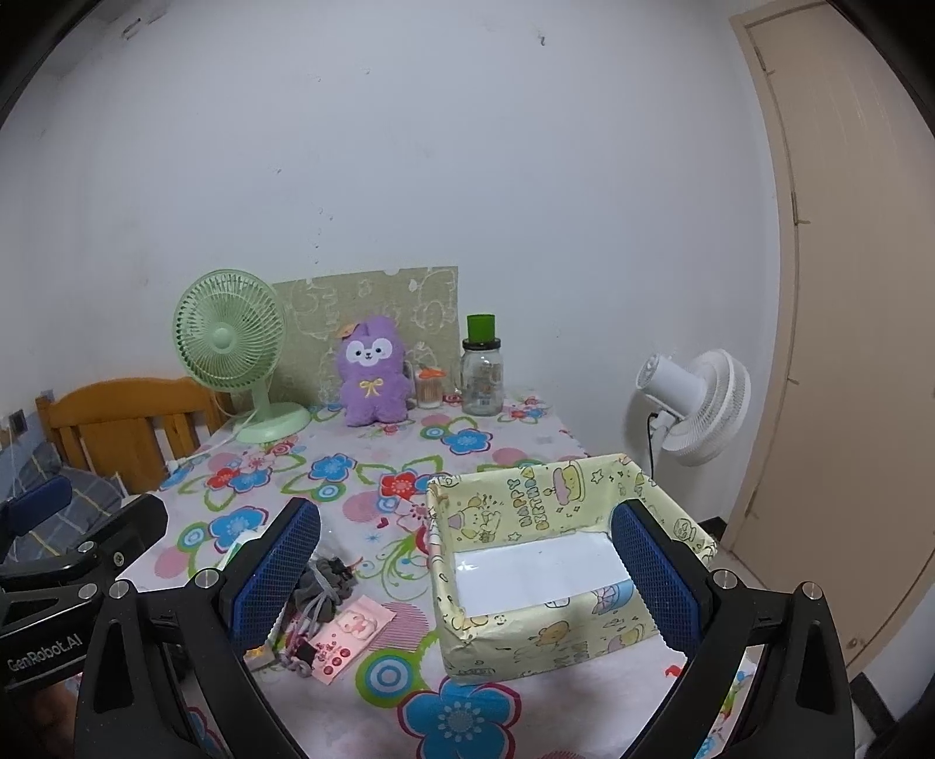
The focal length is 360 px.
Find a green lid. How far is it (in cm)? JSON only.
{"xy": [482, 325], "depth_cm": 64.1}
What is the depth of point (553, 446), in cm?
55.8
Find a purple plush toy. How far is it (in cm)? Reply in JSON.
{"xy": [374, 386], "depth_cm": 65.1}
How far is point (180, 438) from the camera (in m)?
0.72
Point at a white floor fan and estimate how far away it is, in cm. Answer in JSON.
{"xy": [702, 401], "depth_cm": 67.9}
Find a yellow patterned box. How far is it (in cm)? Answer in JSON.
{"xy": [485, 509], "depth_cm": 31.8}
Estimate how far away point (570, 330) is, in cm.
80.5
